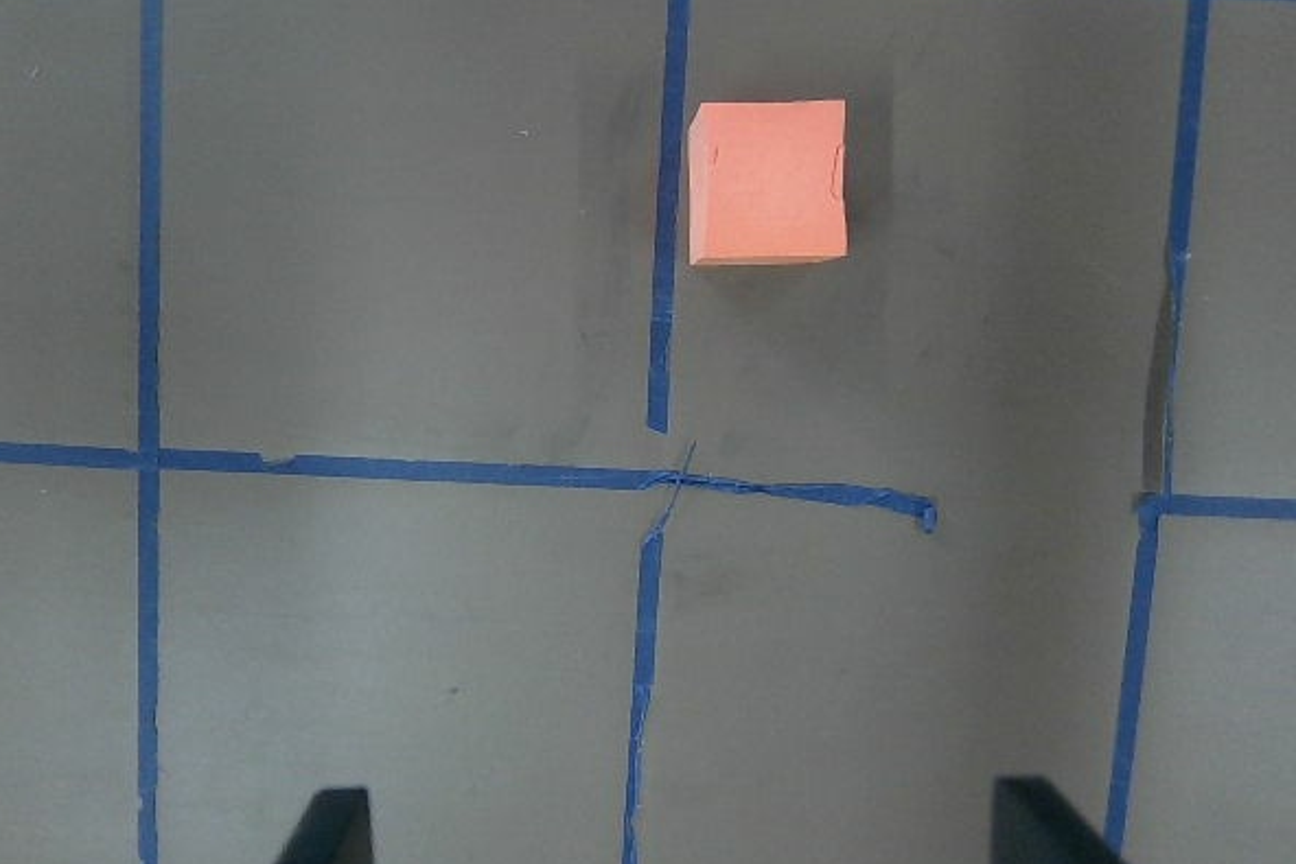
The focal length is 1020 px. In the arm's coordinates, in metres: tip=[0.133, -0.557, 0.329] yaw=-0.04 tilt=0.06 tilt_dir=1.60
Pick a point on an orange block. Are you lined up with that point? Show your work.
Orange block: pixel (769, 187)
Where the gripper would land: (634, 531)
Gap right in the picture ≈ 0.057 m
Gap up in the picture ≈ 0.149 m
Picture right, in the arm's axes = (cos(yaw), sin(yaw)) = (cos(-0.04), sin(-0.04)) = (0.999, -0.040)
Picture up, in the arm's axes = (-sin(yaw), cos(yaw)) = (0.040, 0.999)
Move = gap right · picture right + gap up · picture up = 0.057 · (0.999, -0.040) + 0.149 · (0.040, 0.999) = (0.063, 0.147) m
Goal = tip + move = (0.133, -0.557) + (0.063, 0.147) = (0.196, -0.410) m
Distance to move = √(0.063² + 0.147²) = 0.160 m
Lined up (within 0.02 m)? 0.160 ≥ 0.02, so no
